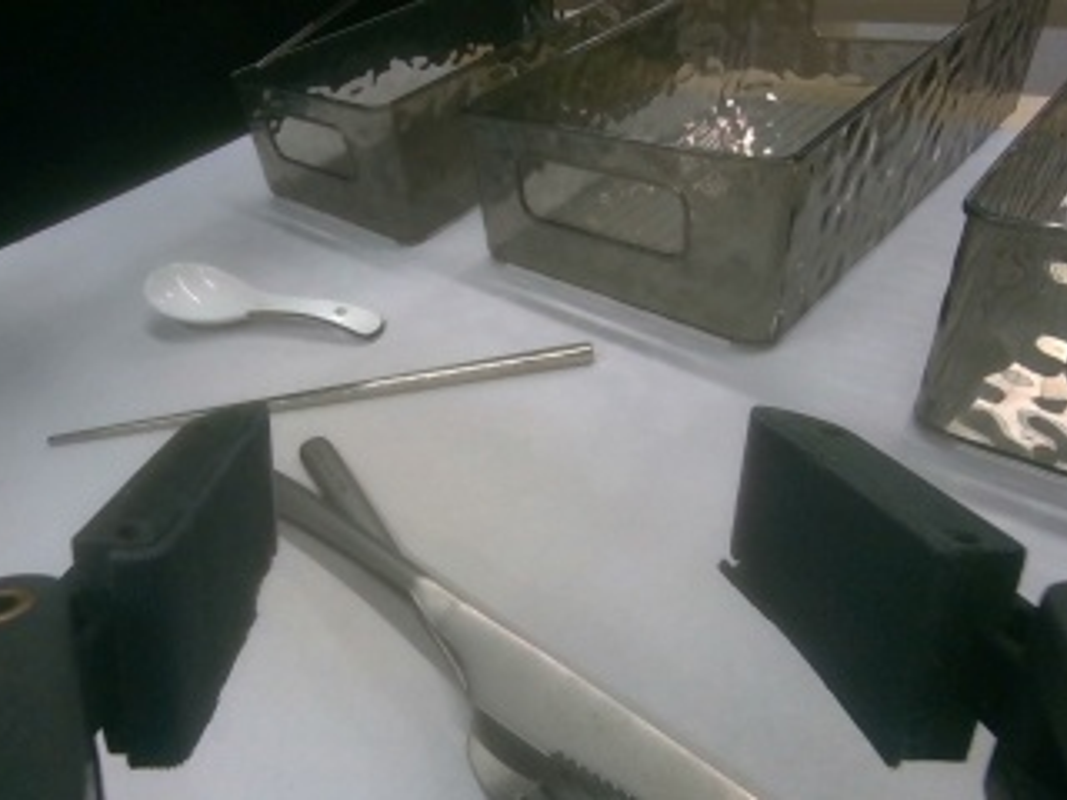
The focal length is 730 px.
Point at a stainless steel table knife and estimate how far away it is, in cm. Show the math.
Location: (565, 718)
Edge pixels: (471, 698), (514, 635)
Size in pixels = √((514 − 471)² + (698 − 635)²) = 76 px
Actual size ≈ 2.1 cm
Depth = focal length × actual size / size in pixels = 730 × 2.1 / 76 = 20.2 cm
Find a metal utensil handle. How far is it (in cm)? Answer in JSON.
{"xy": [575, 355], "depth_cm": 29.5}
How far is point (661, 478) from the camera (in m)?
0.241
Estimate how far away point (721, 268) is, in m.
0.265
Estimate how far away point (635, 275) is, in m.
0.300
